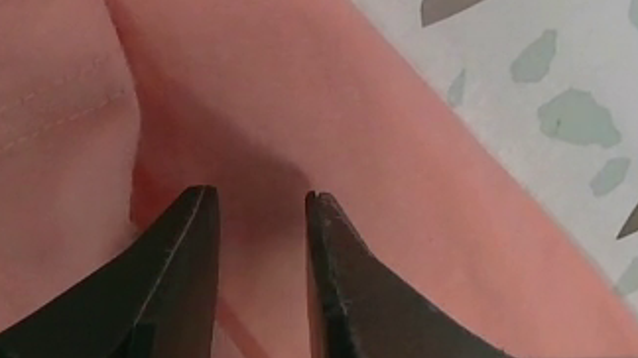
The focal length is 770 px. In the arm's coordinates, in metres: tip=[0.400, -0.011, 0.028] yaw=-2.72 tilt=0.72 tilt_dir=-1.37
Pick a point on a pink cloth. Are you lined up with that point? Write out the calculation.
Pink cloth: pixel (125, 40)
Going straight down, the gripper lands at: (252, 194)
Gap right in the image ≈ -0.024 m
Gap up in the image ≈ 0.032 m
Image right, in the arm's axes = (cos(yaw), sin(yaw)) = (cos(-2.72), sin(-2.72)) = (-0.912, -0.409)
Image up, in the arm's axes = (-sin(yaw), cos(yaw)) = (0.409, -0.912)
Move = gap right * image right + gap up * image up = -0.024 * (-0.912, -0.409) + 0.032 * (0.409, -0.912) = (0.035, -0.019) m
New position = tip + move = (0.400, -0.011) + (0.035, -0.019) = (0.435, -0.030) m
Distance to move = sqrt(0.035^2 + (-0.019)^2) = 0.040 m
Lined up (within 0.02 m)? 0.040 >= 0.02, so no
